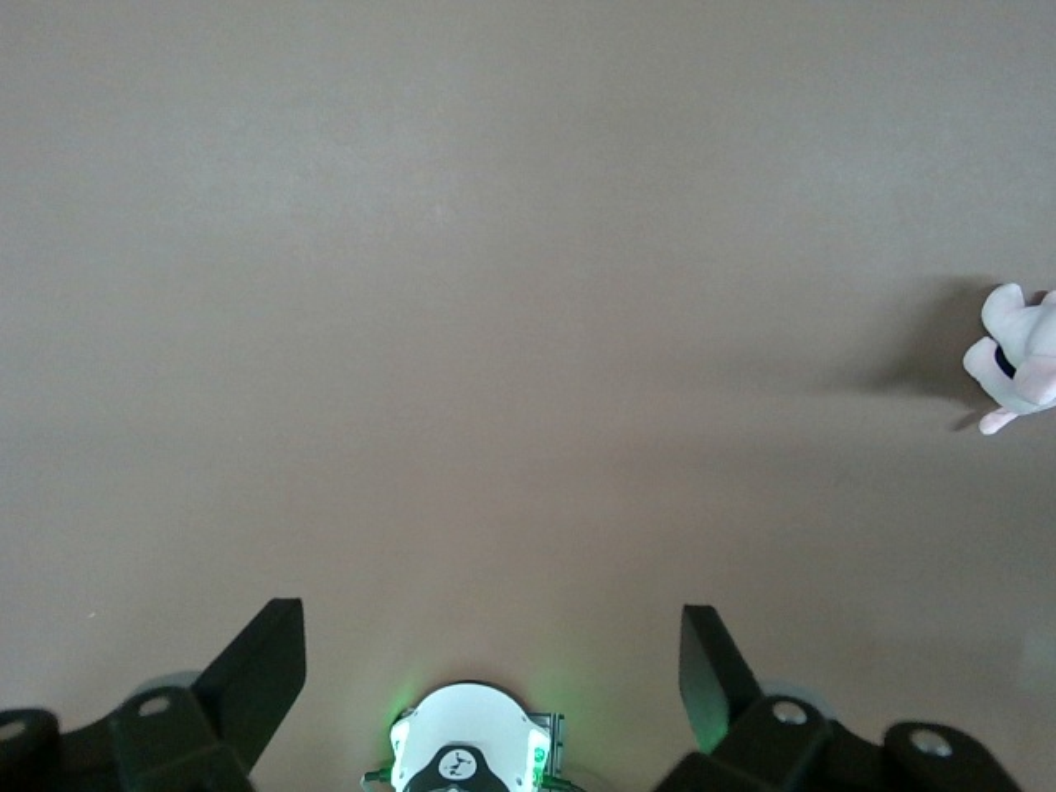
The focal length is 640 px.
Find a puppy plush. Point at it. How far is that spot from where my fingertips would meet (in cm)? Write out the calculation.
Where the fingertips would meet: at (492, 644), depth ≈ 16.4 cm
Puppy plush: at (1010, 362), depth ≈ 56.6 cm
Ahead = object depth - fingertip depth = 56.6 - 16.4 = 40.2 cm
Right of the fingertips ≈ 43.7 cm
Down from the fingertips ≈ -9.9 cm
Straight-line distance = sqrt(ahead^2 + right^2 + down^2) = sqrt(40.2^2 + 43.7^2 + (-9.9)^2) = 60.2 cm
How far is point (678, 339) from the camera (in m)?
0.61
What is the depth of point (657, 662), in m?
0.69
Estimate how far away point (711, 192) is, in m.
0.58
